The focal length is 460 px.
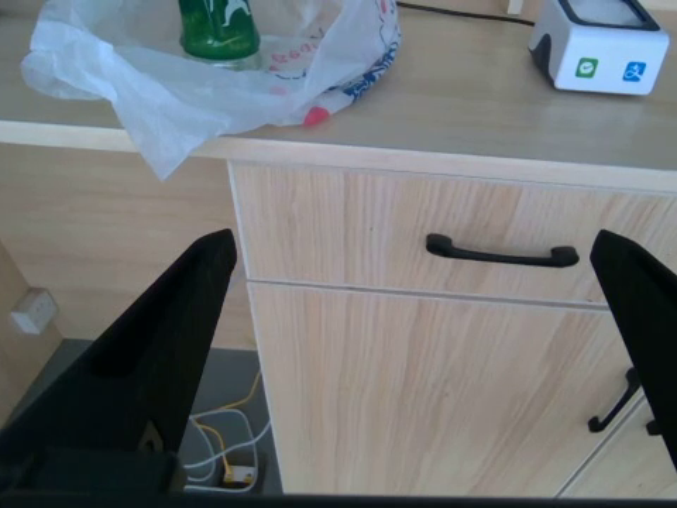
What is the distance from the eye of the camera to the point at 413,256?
0.40 m

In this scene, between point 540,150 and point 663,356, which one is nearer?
point 663,356

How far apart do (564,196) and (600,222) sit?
4.3 centimetres

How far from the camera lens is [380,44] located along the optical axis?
42.1 cm

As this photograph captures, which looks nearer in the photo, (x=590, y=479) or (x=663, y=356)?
(x=663, y=356)

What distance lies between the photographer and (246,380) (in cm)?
121.2

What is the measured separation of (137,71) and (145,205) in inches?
29.90

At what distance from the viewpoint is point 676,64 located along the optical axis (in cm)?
49.5

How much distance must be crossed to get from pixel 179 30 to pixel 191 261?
1.188 feet

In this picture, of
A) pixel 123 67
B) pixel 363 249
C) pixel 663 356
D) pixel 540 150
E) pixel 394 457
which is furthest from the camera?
pixel 394 457

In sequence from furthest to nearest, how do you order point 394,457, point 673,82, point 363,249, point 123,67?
point 394,457
point 673,82
point 363,249
point 123,67

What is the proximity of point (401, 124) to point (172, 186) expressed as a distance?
69.7 centimetres

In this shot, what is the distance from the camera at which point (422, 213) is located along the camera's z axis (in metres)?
0.37

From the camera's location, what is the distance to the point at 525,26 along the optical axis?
1.818 ft

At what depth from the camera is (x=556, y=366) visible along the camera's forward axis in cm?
48.5

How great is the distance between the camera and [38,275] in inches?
45.85

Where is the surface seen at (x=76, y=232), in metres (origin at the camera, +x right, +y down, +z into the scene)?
(-0.560, -0.046, 1.057)

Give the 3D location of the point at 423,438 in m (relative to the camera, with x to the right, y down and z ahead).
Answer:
(0.115, 0.247, 0.608)

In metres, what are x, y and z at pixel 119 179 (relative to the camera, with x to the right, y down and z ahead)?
(-0.426, -0.144, 0.955)

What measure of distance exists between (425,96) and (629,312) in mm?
332

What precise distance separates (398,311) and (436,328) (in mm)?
46

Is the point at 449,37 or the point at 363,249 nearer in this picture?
the point at 363,249

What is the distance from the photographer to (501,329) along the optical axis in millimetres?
452
